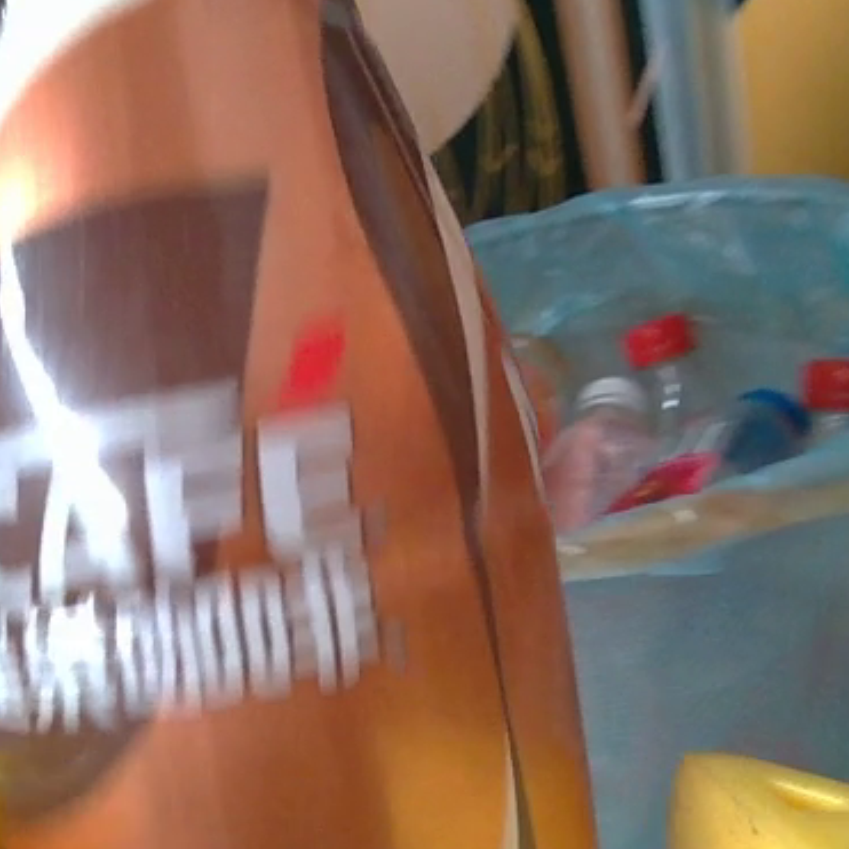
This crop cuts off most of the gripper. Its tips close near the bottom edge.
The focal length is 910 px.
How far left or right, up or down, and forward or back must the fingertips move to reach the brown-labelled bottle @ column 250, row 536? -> left: 0.3 in, up: 1.5 in, back: 0.4 in
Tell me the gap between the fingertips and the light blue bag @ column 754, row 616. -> 6.9 in
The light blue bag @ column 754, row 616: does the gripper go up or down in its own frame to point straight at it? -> down
